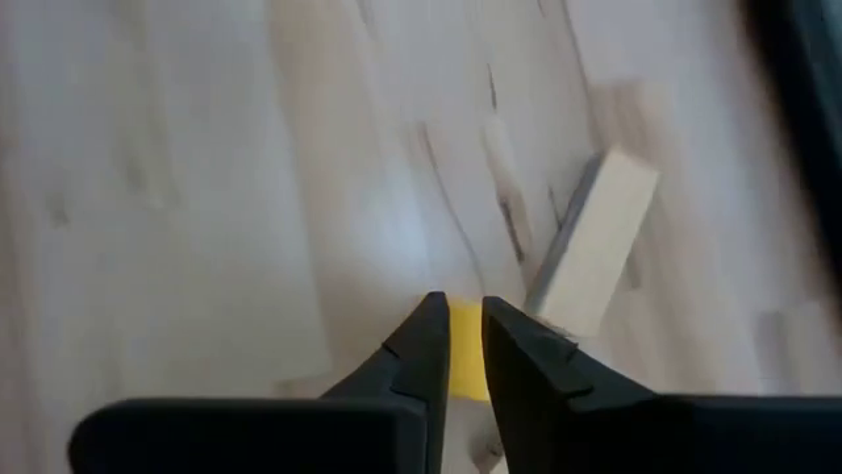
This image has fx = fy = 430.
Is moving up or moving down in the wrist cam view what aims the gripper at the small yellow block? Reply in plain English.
For the fingers to point right at the small yellow block, the wrist-cam view says move down.
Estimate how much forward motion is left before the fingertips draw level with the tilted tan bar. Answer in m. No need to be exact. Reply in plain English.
Along where the gripper points, the separation between its tips and the tilted tan bar is 0.06 m.
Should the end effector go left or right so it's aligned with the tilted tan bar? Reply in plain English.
The side of the gripper that the tilted tan bar is on is the right.
